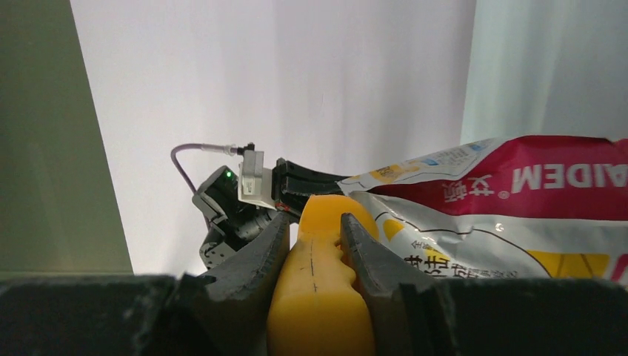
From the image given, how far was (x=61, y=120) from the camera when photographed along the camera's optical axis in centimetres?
113.9

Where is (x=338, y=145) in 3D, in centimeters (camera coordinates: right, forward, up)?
(5.5, 82.9, 8.5)

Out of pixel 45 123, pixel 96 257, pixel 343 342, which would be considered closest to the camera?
pixel 343 342

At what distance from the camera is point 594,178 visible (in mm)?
244

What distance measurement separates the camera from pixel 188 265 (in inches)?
37.92

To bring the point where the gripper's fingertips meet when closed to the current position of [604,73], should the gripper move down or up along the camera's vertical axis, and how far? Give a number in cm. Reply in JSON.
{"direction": "up", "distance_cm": 13.4}

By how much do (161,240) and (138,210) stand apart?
0.365 ft

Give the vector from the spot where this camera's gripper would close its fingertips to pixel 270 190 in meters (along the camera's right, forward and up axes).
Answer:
(-0.057, 0.255, 0.003)

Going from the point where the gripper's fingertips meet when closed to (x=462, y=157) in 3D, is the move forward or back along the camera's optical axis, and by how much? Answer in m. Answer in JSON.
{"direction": "forward", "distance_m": 0.152}

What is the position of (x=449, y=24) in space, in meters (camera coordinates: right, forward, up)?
(0.306, 0.727, 0.353)

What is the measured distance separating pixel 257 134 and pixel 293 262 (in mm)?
755

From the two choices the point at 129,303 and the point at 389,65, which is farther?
the point at 389,65

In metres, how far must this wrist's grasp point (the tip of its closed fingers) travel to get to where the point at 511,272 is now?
0.220

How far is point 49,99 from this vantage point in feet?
3.652

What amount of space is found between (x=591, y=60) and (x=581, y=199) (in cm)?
23.0

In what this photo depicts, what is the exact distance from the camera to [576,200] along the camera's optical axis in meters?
0.245

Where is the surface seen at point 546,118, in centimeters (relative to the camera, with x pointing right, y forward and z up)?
(32.5, 44.7, 8.5)

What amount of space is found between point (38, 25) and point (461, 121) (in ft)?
4.283

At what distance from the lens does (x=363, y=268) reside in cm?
8.2

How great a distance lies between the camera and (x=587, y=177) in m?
0.245

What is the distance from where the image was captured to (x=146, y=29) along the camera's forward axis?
0.757m

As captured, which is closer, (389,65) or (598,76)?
(598,76)

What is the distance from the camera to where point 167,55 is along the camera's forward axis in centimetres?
77.3

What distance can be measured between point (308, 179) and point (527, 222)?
0.242m

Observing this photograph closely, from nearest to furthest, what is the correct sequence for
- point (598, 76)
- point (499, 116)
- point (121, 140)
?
point (598, 76) < point (499, 116) < point (121, 140)

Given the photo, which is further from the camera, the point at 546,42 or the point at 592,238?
the point at 546,42

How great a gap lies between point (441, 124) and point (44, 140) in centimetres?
138.5
